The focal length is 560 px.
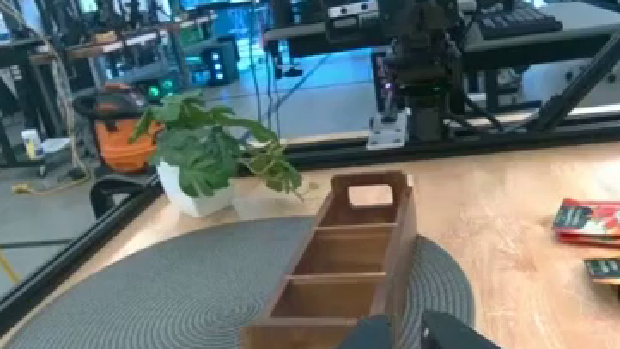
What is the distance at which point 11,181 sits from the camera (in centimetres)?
448.3

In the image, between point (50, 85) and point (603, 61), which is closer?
point (603, 61)

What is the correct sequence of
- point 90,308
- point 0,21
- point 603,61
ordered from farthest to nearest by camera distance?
point 0,21 > point 603,61 > point 90,308

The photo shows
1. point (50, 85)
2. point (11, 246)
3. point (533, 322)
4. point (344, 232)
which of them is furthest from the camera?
point (50, 85)

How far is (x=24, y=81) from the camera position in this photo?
466.6 cm

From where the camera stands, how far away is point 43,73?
4716 mm

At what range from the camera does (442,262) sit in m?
0.466

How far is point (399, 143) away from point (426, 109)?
57 millimetres

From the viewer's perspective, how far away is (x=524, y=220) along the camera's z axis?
0.513 metres

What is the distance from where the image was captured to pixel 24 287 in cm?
53.8

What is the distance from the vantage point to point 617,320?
0.350 meters

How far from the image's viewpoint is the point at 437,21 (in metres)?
0.524

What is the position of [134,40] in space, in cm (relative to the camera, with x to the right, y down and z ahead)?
(-129.4, -98.4, 435.6)

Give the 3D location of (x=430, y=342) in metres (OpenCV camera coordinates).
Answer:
(0.020, 0.028, 0.090)

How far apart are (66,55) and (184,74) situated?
2.851 feet

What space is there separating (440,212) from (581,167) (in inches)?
7.32

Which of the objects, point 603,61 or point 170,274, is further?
point 603,61

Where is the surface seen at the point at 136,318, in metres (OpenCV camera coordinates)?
(-0.145, 0.122, 0.467)

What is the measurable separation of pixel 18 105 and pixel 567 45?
4662 millimetres

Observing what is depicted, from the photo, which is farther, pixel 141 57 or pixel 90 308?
pixel 141 57

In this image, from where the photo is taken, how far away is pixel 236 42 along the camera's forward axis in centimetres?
444.8

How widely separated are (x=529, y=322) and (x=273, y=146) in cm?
35.8

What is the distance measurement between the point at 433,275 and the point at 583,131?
14.53 inches
